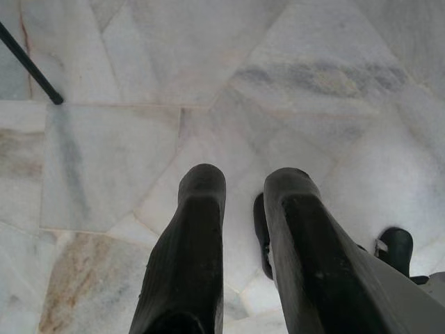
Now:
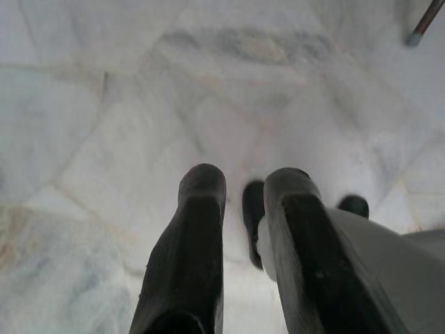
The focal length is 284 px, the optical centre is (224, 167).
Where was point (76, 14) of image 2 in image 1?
[155, 55]
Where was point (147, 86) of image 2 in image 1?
[221, 121]
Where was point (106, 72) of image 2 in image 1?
[182, 108]
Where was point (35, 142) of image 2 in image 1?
[116, 175]
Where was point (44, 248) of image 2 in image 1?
[125, 275]
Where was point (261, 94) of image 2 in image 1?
[333, 127]
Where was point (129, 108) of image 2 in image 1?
[205, 141]
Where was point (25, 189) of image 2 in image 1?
[107, 219]
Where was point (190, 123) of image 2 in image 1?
[264, 156]
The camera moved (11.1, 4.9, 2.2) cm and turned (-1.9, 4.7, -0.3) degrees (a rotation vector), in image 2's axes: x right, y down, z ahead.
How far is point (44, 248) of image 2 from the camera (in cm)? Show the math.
In image 1: (125, 275)
Lens distortion: small
Corrected for the turn = (125, 275) rotated by (1.9, -4.7, 0.3) degrees = (99, 267)
Shift in x = 99 - 44 = 55 px
Pixels from centre = 99 - 224 = -125 px
Depth = (focal length · move right - pixels from centre · move ahead) / shift = (284 · 11.1 - (-125) · 2.2) / 55 = (3152.4 - (-275)) / 55 = 3427.4 / 55 = 62.3 cm
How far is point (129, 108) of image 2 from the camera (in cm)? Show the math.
In image 1: (205, 141)
Lens distortion: small
Corrected for the turn = (205, 141) rotated by (1.9, -4.7, 0.3) degrees = (181, 131)
Shift in x = 181 - 129 = 52 px
Pixels from centre = 181 - 224 = -43 px
Depth = (focal length · move right - pixels from centre · move ahead) / shift = (284 · 11.1 - (-43) · 2.2) / 52 = (3152.4 - (-94.6)) / 52 = 3247 / 52 = 62.4 cm
